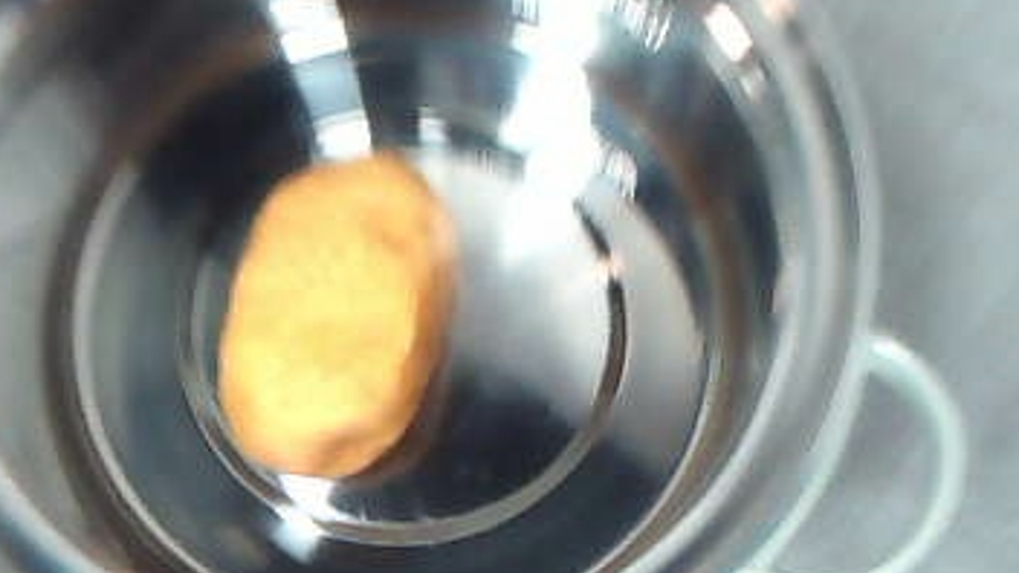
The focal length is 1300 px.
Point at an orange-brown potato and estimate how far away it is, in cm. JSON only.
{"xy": [340, 313], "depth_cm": 32.8}
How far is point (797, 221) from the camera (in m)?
0.328
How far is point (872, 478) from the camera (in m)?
0.445
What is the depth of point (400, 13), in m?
0.382
